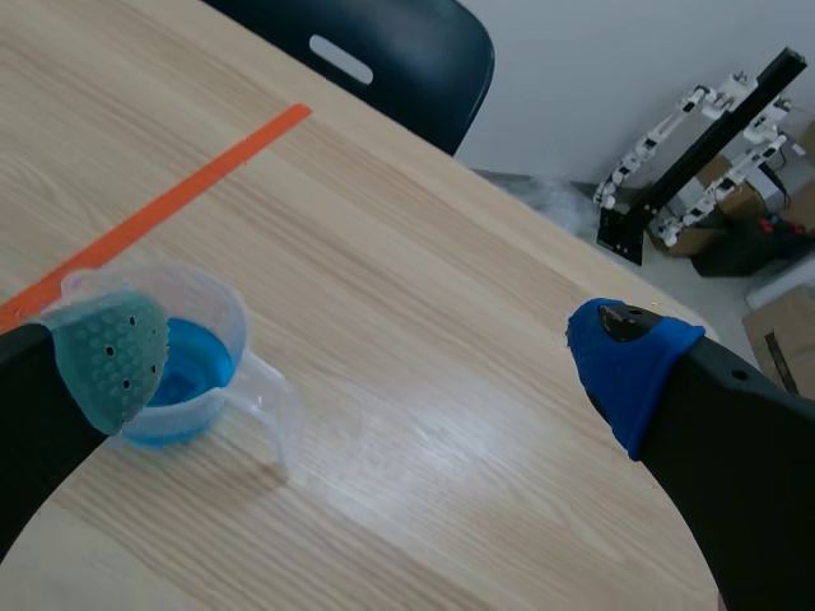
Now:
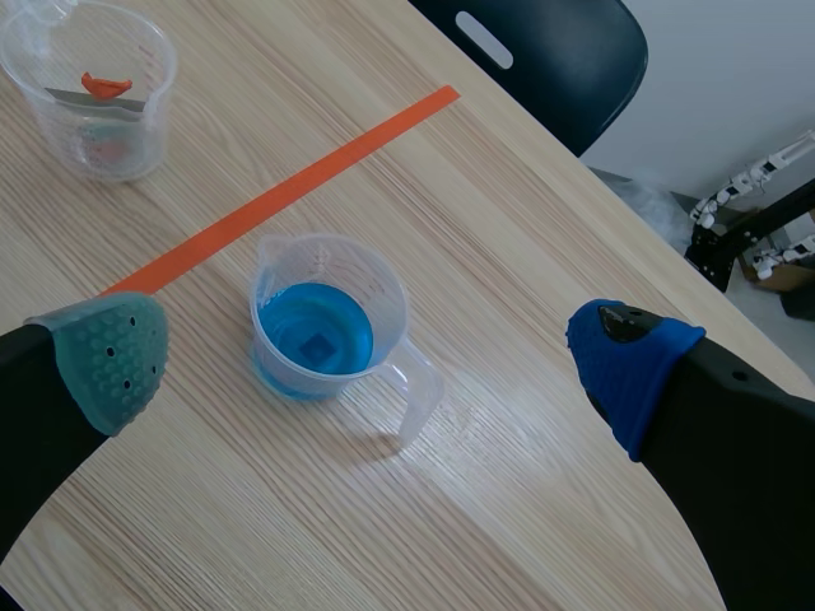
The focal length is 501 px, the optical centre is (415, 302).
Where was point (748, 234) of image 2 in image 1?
[647, 208]
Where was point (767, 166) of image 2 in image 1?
[648, 142]
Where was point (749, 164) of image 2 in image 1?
[632, 143]
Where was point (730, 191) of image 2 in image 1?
[622, 171]
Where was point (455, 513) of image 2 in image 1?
[358, 533]
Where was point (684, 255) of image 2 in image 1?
[595, 239]
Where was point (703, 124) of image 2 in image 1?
[583, 113]
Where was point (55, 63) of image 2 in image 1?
out of view
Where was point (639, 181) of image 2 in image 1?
[540, 177]
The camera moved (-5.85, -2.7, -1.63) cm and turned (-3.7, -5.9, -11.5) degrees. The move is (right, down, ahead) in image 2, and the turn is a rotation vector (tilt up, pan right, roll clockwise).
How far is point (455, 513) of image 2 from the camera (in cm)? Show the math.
Same point in image 1: (358, 533)
Lens distortion: small
Without the rotation = (358, 533) rotated by (3.7, 5.9, 11.5) degrees = (370, 483)
Disparity in x = 370 - 455 = -85 px
Pixels from centre = 370 - 415 = -45 px
Depth = (focal length × move right - pixels from centre × move ahead) / disparity = (501 × (-5.85) - (-45) × (-1.63)) / (-85) = (-2930.85 - 73.35) / (-85) = -3004.2 / (-85) = 35.3 cm
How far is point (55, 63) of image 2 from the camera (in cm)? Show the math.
Same point in image 1: out of view, so can't triangulate
Depth by eye ≈ 32.2 cm
